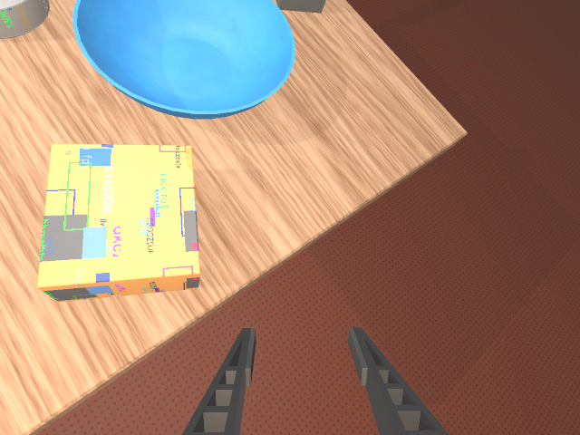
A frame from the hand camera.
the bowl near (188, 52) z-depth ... 36.3 cm
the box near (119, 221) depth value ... 23.9 cm
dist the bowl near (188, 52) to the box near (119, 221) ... 20.8 cm
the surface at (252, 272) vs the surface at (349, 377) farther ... the surface at (349, 377)
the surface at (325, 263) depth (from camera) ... 124.7 cm
